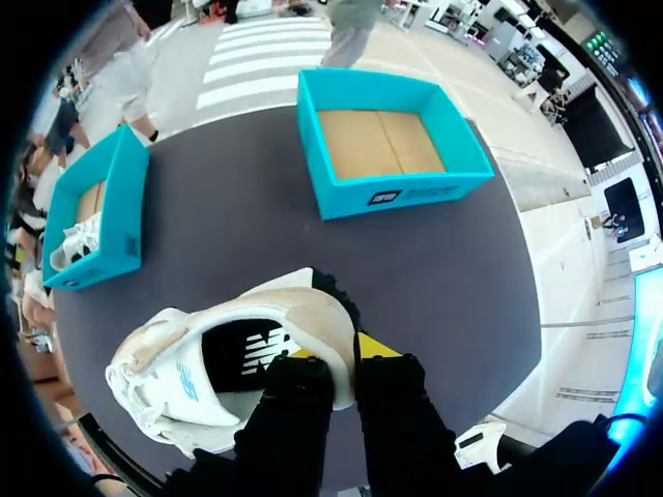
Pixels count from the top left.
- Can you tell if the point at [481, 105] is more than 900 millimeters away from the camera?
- Yes.
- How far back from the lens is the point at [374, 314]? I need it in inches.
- The depth is 15.9 inches.
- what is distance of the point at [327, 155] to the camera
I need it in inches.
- Around 11.4 inches.
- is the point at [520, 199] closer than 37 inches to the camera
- No.
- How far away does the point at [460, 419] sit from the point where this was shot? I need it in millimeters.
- Maybe 395 millimeters.
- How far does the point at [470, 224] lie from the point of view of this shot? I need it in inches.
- It's about 19.9 inches away.
